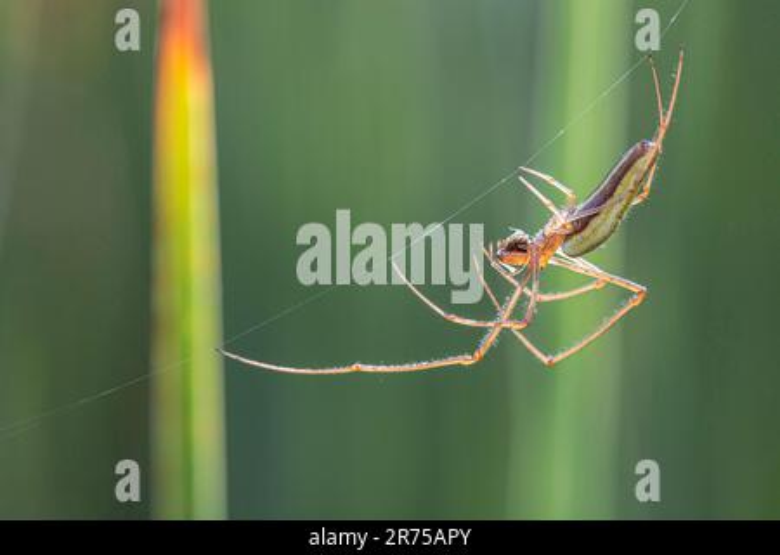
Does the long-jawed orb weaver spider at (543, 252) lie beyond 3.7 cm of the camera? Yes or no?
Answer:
Yes
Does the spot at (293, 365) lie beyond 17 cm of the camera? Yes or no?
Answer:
No
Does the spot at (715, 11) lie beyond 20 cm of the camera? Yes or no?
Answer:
No
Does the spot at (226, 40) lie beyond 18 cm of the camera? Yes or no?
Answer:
No
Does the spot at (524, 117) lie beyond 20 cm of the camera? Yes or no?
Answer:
No
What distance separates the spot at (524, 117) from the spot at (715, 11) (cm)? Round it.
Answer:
1 cm
